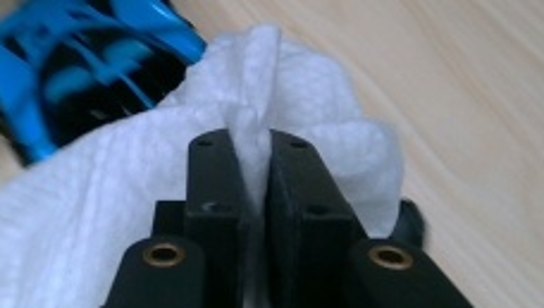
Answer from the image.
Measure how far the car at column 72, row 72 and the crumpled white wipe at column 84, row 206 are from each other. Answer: approx. 6.3 cm
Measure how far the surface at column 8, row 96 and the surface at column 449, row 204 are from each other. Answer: approx. 13.3 cm
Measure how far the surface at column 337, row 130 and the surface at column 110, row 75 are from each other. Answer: approx. 6.8 cm
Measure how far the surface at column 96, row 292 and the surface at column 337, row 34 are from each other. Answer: approx. 13.6 cm
